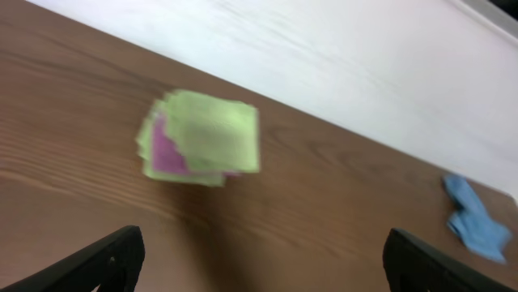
Q1. Does aligning the hand with the green cloth at pixel (211, 126) involve moving right?
A1. No

Q2. how far do I still have to push forward to be even with the green cloth at pixel (211, 126)
Use meters. A rough figure will do. Digits only.
A2. 0.33

